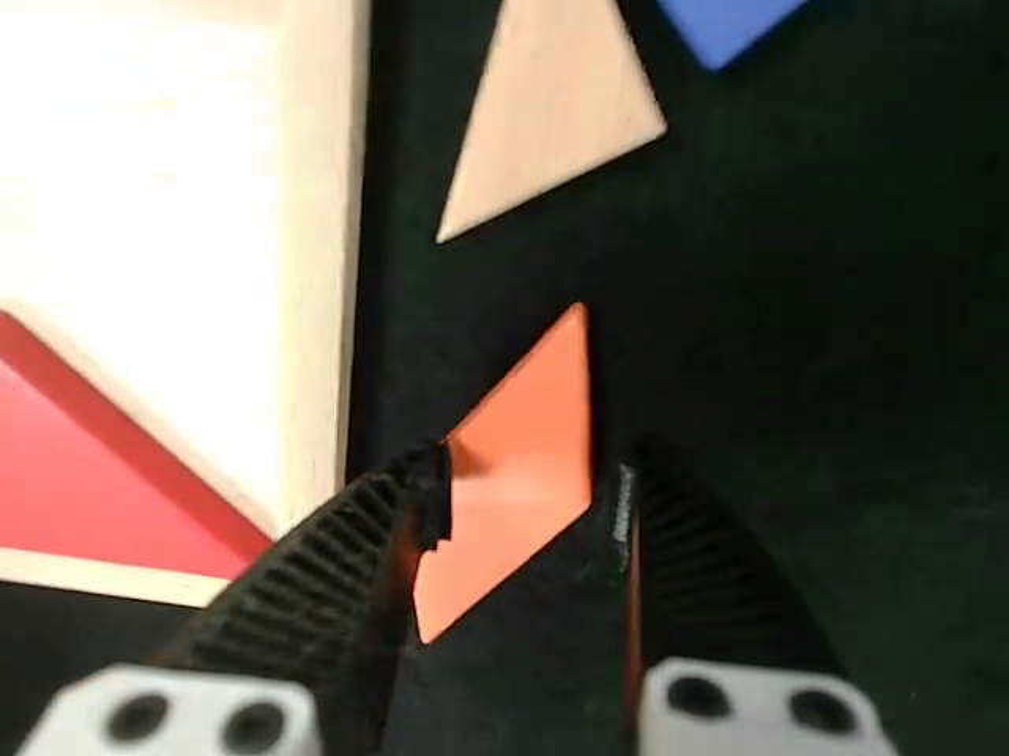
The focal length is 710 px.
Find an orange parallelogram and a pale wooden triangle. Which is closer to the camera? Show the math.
Orange parallelogram: at (513, 473), depth ≈ 12.6 cm
Pale wooden triangle: at (551, 111), depth ≈ 9.7 cm
Comparison: 9.7 < 12.6
Closer: pale wooden triangle
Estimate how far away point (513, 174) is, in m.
0.10
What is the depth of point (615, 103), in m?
0.10
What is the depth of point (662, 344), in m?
0.12
